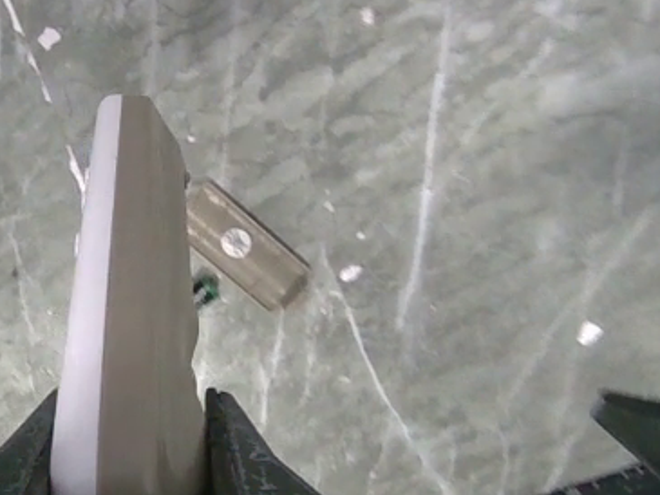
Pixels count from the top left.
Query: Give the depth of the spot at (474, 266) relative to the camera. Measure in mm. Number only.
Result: 325
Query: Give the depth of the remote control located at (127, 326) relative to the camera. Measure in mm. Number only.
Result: 114
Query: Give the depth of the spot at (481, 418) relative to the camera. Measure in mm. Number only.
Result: 348
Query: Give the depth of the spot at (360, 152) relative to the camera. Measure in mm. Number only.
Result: 301
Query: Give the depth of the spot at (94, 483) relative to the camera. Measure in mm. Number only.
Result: 92
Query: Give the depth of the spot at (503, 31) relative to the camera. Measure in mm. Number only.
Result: 300
